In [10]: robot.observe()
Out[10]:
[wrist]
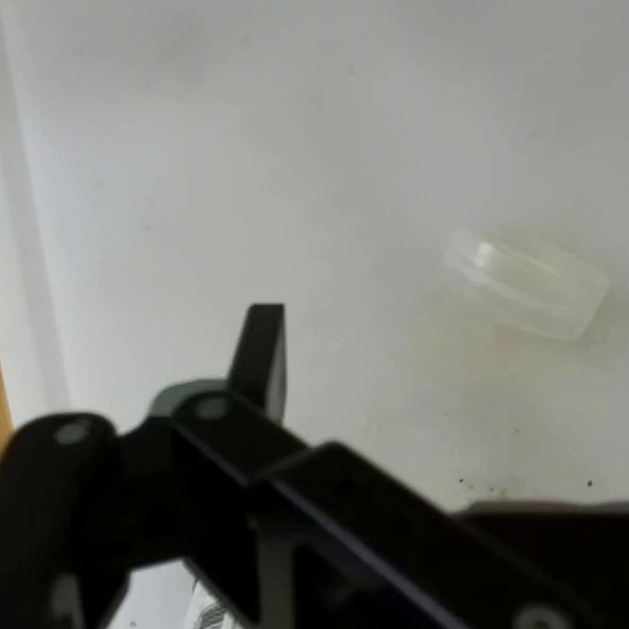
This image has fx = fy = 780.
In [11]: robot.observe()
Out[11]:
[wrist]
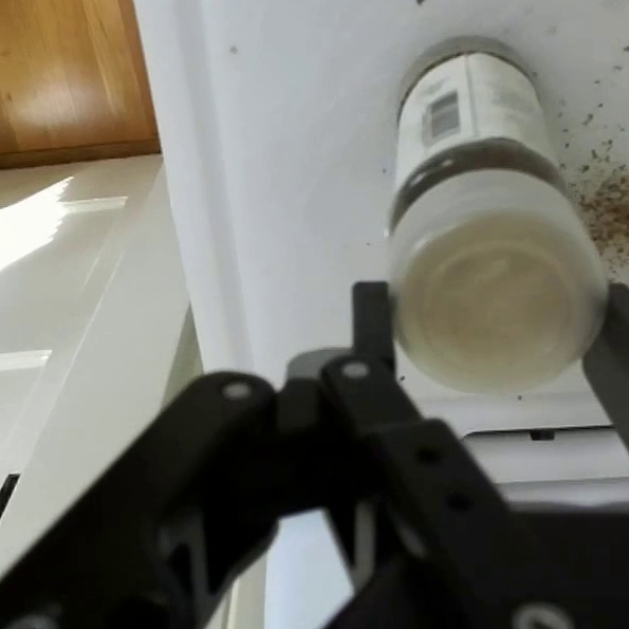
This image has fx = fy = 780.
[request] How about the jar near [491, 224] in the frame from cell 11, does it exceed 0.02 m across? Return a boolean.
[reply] True
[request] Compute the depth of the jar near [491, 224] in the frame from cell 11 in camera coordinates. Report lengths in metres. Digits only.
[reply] 0.154
